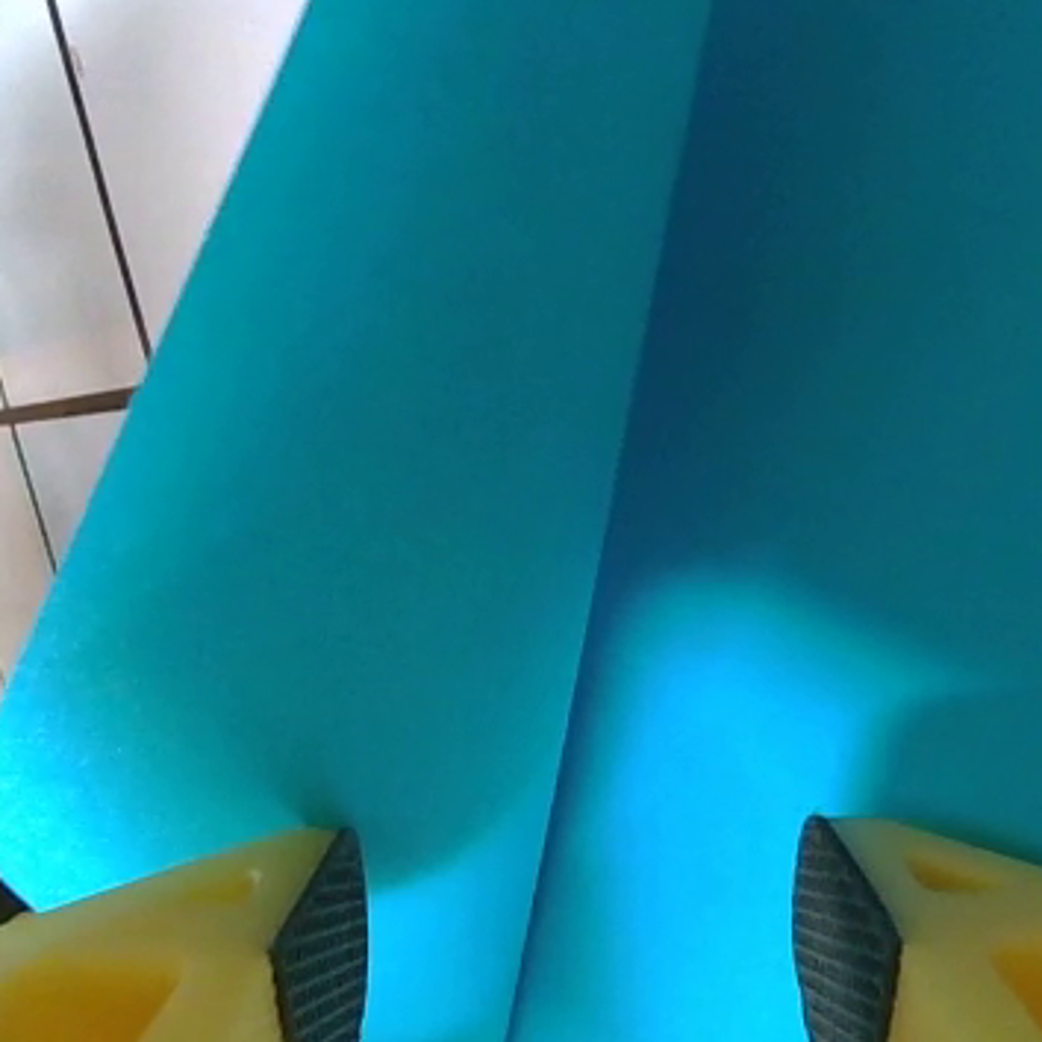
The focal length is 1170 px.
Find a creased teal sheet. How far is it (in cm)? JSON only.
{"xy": [316, 610], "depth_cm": 8.3}
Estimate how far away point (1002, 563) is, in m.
0.079
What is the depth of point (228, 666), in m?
0.084
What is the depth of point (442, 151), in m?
0.075
